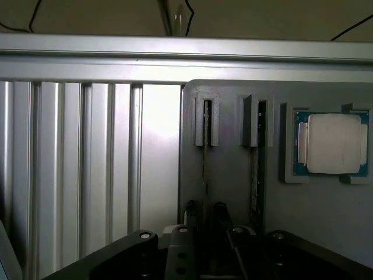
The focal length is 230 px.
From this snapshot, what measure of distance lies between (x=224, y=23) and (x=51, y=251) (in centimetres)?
109.0

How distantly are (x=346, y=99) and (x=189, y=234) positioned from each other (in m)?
0.153

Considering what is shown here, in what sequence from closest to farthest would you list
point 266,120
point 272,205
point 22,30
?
point 266,120 < point 272,205 < point 22,30

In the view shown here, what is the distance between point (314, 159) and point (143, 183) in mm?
127

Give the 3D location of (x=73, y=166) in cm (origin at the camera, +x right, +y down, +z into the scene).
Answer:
(-8.9, 1.8, 18.1)

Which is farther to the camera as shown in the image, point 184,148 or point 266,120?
point 184,148

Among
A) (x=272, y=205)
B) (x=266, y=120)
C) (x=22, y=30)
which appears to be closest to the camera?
(x=266, y=120)

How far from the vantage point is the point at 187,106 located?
172 millimetres

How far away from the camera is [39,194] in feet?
0.593

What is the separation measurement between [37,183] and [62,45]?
0.365 ft

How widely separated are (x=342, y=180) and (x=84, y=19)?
3.886ft

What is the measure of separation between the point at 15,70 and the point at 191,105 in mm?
142

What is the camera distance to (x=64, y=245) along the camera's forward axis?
7.14 inches

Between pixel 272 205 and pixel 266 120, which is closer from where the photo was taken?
pixel 266 120

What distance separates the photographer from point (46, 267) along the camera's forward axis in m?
0.181

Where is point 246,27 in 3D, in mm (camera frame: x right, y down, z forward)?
(276, -524, 1033)

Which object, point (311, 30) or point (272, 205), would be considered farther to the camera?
point (311, 30)

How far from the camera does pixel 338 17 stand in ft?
3.405

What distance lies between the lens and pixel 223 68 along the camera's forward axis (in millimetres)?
179

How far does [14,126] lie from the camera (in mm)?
180

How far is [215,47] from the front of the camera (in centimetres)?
17.8

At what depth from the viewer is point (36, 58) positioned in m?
0.181

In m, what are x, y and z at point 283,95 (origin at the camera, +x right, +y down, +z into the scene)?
(0.072, -0.034, 0.169)
